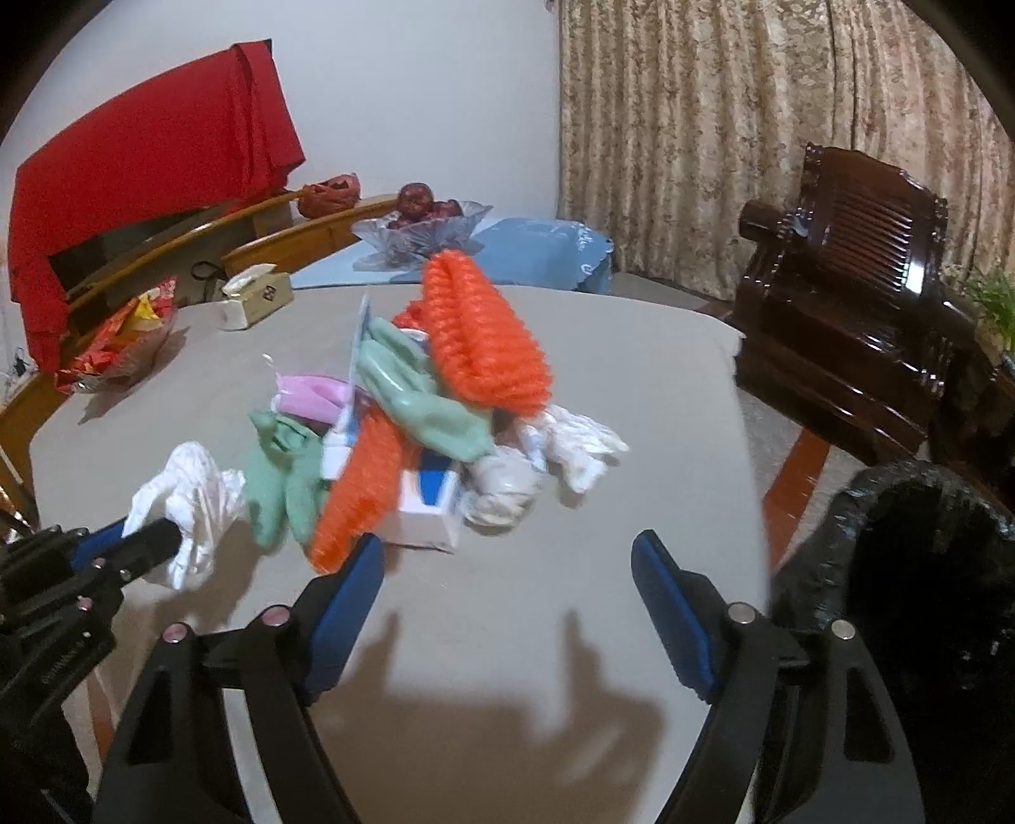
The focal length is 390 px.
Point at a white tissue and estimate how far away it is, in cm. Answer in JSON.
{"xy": [505, 479], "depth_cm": 20.2}
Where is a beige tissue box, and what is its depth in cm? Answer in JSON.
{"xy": [259, 290], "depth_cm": 50.7}
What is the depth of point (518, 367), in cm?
20.8
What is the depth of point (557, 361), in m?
0.354
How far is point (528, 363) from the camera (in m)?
0.215
